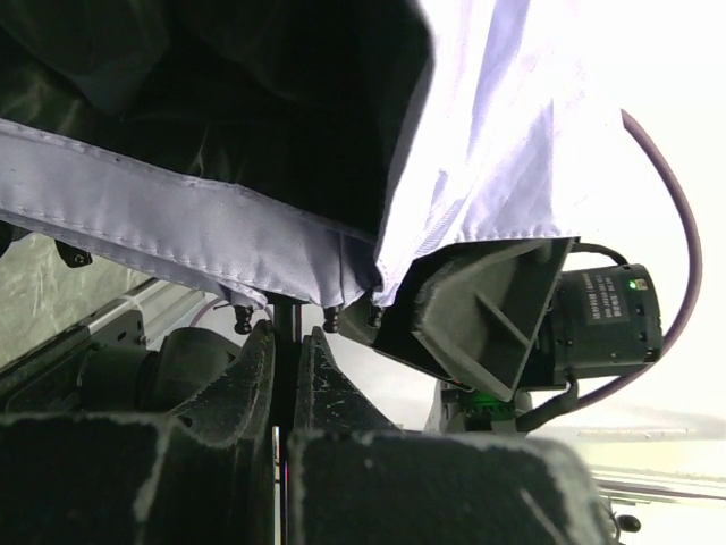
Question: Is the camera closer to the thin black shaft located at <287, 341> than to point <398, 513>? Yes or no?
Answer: No

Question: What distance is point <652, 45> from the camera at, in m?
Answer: Maybe 0.580 m.

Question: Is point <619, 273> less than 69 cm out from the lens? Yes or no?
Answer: Yes

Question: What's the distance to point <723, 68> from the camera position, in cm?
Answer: Looks like 58.7 cm.

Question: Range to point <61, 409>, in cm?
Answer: I'd say 38.2 cm.

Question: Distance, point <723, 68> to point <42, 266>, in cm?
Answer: 73.1 cm

